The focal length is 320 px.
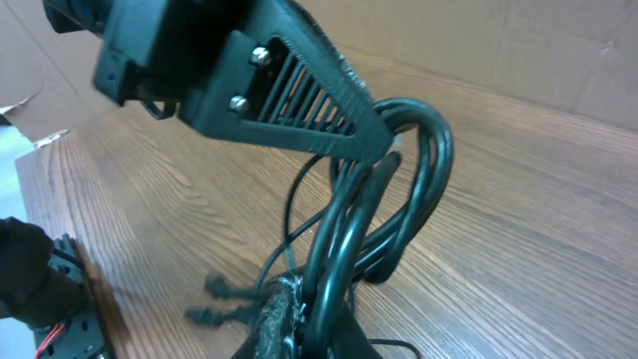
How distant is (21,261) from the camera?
339 millimetres

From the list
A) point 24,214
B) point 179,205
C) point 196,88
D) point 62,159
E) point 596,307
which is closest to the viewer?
point 196,88

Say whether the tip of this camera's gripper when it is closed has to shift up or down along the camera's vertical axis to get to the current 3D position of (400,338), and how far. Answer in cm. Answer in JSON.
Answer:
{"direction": "down", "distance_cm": 14.1}

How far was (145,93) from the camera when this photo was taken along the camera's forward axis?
122 millimetres

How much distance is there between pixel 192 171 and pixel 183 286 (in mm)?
242

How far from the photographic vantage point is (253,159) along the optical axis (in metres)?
0.61

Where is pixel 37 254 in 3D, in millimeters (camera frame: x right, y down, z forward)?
(-310, 86, 356)

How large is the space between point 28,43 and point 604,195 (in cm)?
108.8

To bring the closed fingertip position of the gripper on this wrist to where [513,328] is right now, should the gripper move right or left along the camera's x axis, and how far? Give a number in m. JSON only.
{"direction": "right", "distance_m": 0.210}

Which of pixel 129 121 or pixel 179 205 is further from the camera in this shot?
pixel 129 121

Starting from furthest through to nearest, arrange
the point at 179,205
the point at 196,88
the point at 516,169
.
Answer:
the point at 179,205 → the point at 516,169 → the point at 196,88

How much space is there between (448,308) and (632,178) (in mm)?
328

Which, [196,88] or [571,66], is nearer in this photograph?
[196,88]

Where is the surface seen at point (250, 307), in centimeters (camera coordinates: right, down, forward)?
(-8.2, 16.3, 40.3)

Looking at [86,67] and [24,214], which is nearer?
[24,214]

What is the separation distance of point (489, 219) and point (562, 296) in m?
0.12

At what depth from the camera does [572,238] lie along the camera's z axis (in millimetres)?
394

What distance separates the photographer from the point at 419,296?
1.243 ft

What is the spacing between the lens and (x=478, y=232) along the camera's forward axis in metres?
0.42

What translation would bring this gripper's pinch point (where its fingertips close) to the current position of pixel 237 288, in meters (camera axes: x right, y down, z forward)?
(-0.103, 0.112, 0.332)

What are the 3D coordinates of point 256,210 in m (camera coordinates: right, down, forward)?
(-0.095, 0.053, 0.517)

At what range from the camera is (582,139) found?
50.1 cm

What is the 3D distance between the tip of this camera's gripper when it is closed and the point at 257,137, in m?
0.07

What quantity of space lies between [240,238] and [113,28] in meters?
0.41

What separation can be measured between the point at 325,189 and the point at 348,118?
0.40m

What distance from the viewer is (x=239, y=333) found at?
1.267 feet

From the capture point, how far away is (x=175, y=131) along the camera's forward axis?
0.72 metres
